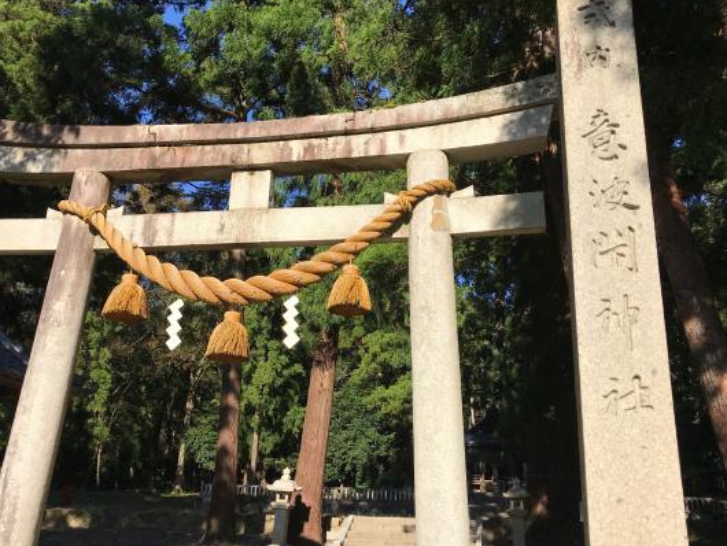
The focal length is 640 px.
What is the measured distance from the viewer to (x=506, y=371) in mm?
15943

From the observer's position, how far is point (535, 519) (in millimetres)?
10913

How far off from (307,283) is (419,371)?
107 centimetres

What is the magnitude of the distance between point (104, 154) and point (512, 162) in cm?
651

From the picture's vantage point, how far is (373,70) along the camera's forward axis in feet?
34.5

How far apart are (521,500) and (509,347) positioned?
3788 mm

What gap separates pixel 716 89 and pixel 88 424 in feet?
67.5

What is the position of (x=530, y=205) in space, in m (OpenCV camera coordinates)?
(1.31, -0.53, 5.02)

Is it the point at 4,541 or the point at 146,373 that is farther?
the point at 146,373

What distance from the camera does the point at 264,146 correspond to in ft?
18.7

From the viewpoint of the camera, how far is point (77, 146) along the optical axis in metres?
5.98

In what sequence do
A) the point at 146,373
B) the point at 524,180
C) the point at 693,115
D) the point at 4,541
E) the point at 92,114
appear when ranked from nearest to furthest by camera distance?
the point at 4,541 < the point at 693,115 < the point at 524,180 < the point at 92,114 < the point at 146,373

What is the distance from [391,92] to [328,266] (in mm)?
6844

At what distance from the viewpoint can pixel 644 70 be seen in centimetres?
620

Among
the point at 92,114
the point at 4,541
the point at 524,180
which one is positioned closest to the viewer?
the point at 4,541

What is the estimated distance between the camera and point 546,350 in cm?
1107

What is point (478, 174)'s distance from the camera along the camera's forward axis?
402 inches

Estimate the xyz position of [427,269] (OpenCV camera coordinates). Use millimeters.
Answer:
(492, -26, 4943)

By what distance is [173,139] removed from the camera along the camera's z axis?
5.83 meters

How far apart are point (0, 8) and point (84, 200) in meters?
10.7

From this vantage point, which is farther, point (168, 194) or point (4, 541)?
point (168, 194)

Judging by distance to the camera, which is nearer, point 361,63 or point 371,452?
point 361,63

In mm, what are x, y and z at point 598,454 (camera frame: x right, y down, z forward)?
(1251, 967, 3389)
